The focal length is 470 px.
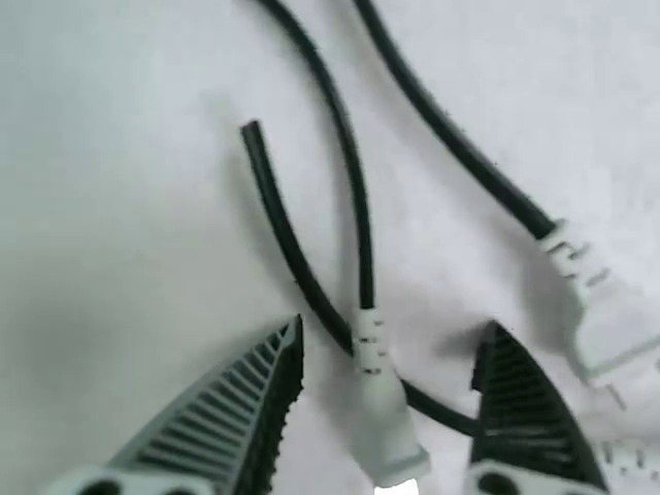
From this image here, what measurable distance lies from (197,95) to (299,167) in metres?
0.030

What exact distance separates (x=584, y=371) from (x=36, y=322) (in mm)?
147

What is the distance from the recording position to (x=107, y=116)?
115 mm

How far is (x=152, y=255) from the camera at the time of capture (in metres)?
0.126

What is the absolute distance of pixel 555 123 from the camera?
11.5 cm

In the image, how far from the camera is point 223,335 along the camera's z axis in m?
0.133

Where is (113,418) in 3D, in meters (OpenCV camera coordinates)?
(-0.062, 0.053, 0.142)

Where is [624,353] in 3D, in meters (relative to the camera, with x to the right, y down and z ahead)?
(0.074, 0.027, 0.114)

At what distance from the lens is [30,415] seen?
5.58 inches

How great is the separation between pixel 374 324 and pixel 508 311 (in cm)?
3.9

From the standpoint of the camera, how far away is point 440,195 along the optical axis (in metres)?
0.120

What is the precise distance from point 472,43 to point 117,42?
83 millimetres

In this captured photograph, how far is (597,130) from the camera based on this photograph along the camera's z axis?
4.55 inches

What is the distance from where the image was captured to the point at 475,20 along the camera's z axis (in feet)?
0.354

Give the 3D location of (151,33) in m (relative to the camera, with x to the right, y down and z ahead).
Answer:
(-0.039, -0.049, 0.109)

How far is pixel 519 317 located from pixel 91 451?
5.32 inches

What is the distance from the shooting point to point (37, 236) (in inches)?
4.91

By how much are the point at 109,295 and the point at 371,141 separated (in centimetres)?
8.2
